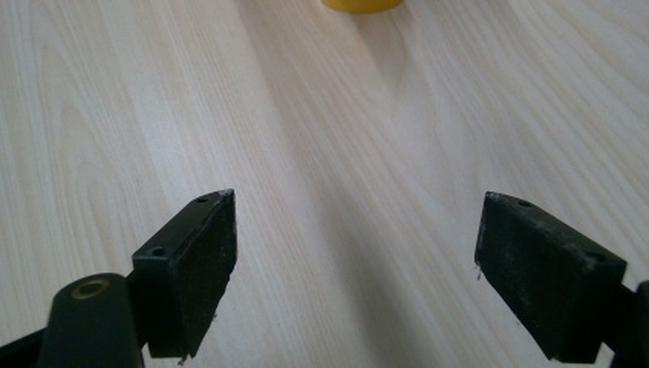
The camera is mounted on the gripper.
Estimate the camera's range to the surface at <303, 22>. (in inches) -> Approx. 7.5 inches.
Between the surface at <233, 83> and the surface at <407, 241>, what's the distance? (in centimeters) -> Approx. 12.8 centimeters.
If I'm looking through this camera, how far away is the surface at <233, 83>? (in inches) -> Approx. 7.4 inches.
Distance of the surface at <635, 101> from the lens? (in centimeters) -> Approx. 17.2 centimeters.
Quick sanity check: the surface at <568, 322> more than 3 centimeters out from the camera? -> Yes.
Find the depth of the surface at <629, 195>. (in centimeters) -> Approx. 16.5 centimeters.
